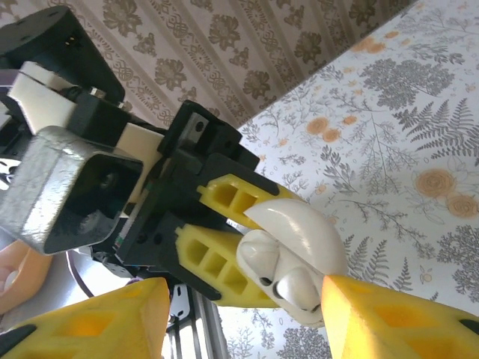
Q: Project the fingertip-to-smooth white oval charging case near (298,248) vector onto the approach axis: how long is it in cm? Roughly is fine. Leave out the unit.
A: 1
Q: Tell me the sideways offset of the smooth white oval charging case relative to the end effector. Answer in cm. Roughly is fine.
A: right 2
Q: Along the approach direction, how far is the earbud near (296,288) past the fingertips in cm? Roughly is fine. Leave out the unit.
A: 1
